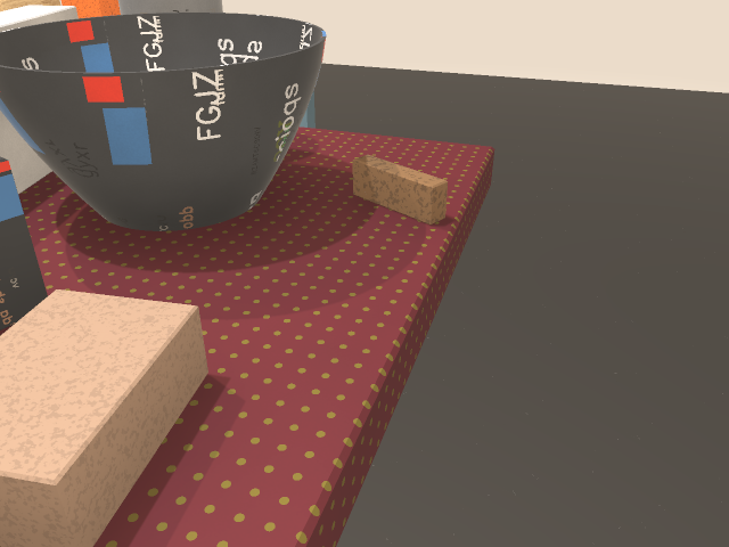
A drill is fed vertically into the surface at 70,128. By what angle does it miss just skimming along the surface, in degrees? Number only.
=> 20
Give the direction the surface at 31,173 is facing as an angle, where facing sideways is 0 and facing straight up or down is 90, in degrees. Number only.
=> 0
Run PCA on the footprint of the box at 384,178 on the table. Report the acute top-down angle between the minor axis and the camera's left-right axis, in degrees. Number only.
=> 45
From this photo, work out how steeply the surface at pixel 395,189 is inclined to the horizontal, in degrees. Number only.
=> 90
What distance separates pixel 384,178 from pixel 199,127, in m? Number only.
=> 0.106
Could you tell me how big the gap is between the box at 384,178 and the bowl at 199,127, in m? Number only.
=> 0.034
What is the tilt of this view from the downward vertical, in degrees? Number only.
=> 60
